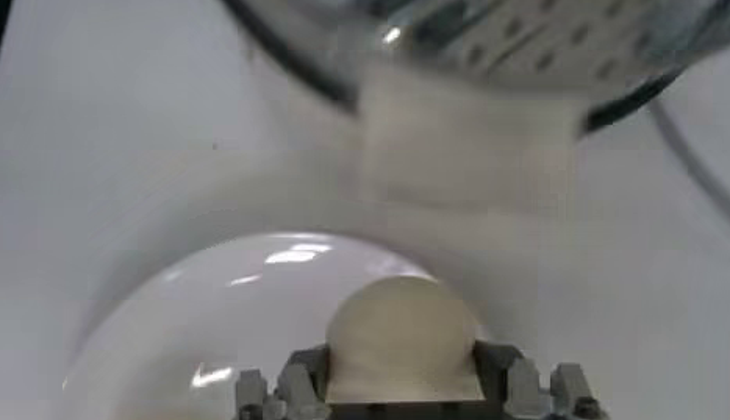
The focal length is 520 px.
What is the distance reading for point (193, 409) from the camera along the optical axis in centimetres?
34.6

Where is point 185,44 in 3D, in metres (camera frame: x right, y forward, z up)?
(-0.133, 0.398, 0.122)

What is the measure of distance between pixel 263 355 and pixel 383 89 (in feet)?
0.768

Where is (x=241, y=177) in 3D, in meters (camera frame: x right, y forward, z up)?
(-0.090, 0.384, 0.023)

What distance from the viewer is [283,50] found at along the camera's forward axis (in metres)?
0.240

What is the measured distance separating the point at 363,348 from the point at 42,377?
0.261 metres

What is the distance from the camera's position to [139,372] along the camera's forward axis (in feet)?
1.120

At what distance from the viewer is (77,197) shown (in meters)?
0.373

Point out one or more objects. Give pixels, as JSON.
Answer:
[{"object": "steamer", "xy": [513, 13]}]

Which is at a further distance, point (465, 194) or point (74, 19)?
point (74, 19)

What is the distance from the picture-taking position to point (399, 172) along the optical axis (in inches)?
7.63

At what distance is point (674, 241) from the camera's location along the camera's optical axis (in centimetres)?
39.5

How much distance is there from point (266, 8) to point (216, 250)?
0.561 ft

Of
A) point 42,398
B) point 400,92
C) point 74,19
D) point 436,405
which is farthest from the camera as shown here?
point 74,19

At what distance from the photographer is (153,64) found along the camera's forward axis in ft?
1.291

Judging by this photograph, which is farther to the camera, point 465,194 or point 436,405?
point 465,194

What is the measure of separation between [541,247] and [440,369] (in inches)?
8.17

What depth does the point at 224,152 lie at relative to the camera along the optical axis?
0.386 m
